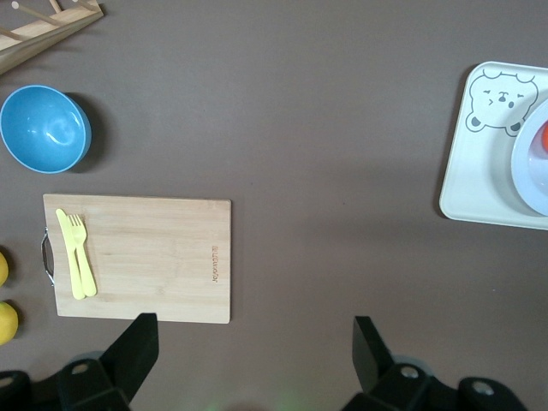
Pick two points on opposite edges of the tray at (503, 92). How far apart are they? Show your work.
Physical size ≈ 27.0 cm
Opposite edges: (492, 224), (510, 64)
Size in pixels = √((510 − 492)² + (224 − 64)²) = 161 px
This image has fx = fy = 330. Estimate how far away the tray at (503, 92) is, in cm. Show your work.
Distance = focal length × physical size ÷ size in pixels = 330 × 27.0 ÷ 161 = 55.3 cm
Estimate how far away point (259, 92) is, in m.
0.55
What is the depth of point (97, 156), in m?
0.58
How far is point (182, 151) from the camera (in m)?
0.57
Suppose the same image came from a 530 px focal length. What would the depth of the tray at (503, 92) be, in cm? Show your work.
Distance = focal length × physical size ÷ size in pixels = 530 × 27.0 ÷ 161 = 88.9 cm
